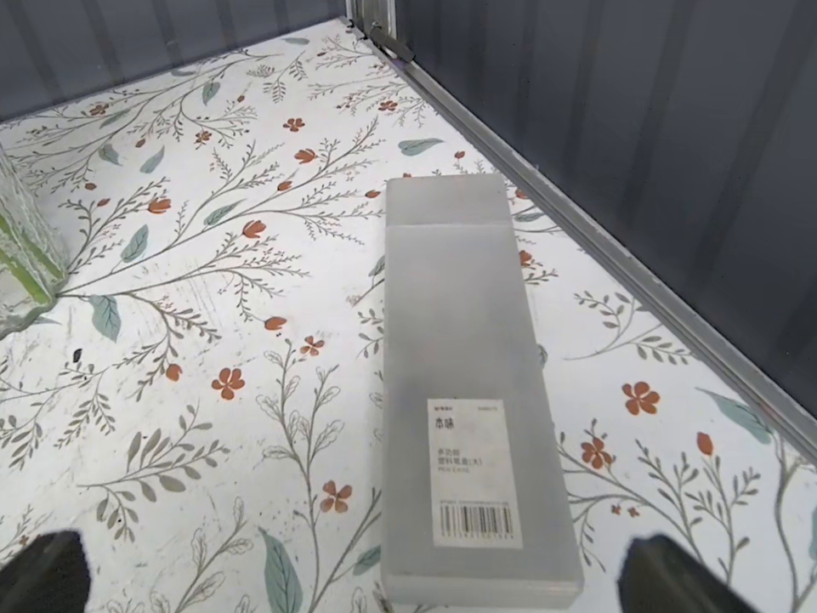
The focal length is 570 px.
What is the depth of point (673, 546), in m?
0.090
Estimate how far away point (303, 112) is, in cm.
45.5
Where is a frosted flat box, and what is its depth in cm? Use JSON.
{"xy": [469, 355], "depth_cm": 25.9}
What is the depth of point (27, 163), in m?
0.438
